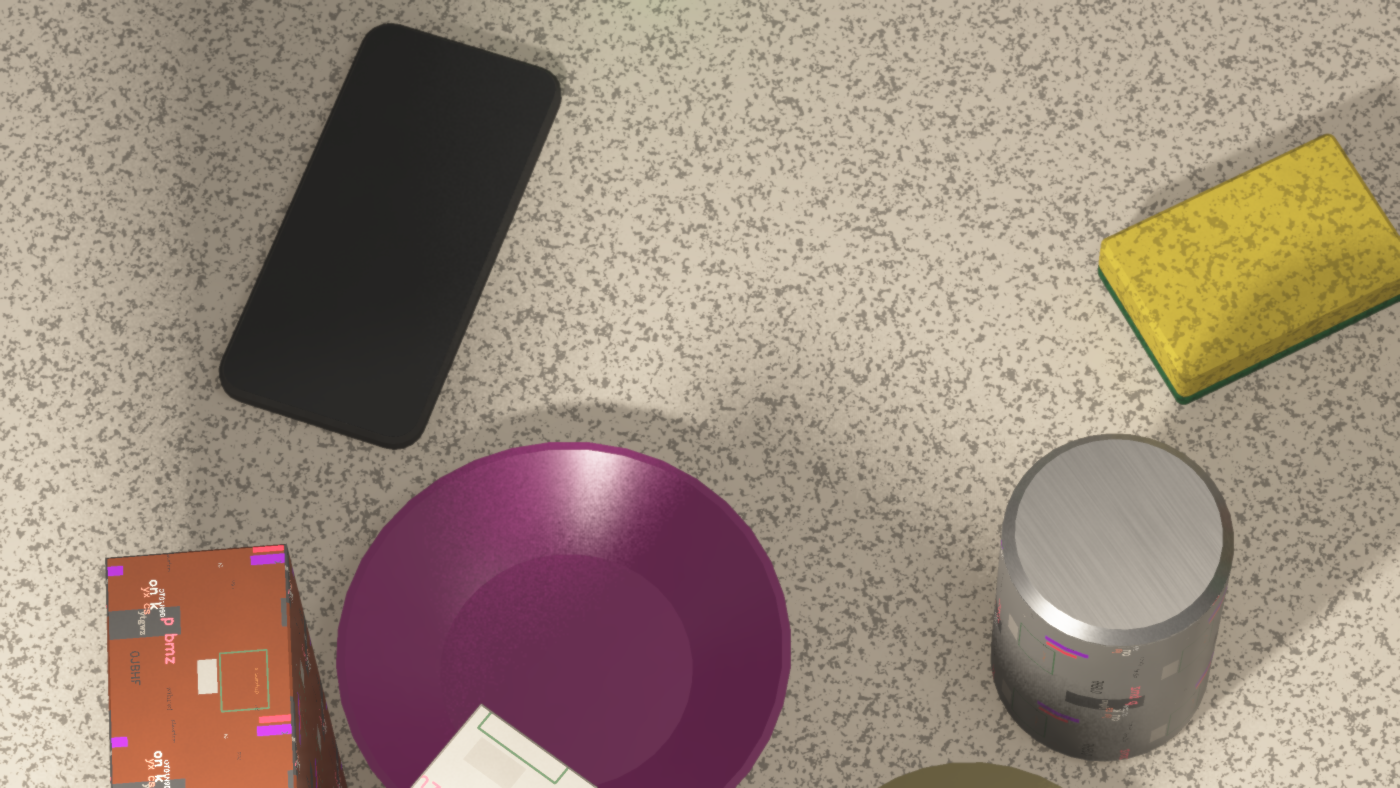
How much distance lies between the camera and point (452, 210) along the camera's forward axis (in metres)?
1.668

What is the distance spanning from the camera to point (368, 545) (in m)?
1.623

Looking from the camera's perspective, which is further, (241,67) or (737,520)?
(241,67)

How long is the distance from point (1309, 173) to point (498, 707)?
13.40 inches

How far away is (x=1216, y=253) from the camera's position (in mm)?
1637

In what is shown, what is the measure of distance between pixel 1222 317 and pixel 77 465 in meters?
0.400

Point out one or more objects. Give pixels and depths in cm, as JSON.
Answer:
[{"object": "plate", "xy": [568, 621], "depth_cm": 160.5}, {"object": "can", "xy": [1109, 595], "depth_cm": 149.0}]

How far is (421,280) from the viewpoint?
1657mm

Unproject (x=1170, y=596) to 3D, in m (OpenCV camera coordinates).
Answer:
(0.149, 0.064, 1.489)

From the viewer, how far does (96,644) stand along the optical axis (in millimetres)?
1609

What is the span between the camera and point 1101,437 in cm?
151.6

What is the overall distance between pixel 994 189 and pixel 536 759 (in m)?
0.364

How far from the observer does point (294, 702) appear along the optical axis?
54.02 inches

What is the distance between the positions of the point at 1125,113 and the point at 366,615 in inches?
13.09

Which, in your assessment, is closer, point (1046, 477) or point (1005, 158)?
point (1046, 477)

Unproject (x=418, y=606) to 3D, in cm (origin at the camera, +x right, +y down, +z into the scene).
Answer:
(-9.6, 7.2, 160.1)

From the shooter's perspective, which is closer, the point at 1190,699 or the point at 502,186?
the point at 1190,699

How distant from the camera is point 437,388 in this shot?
1640mm
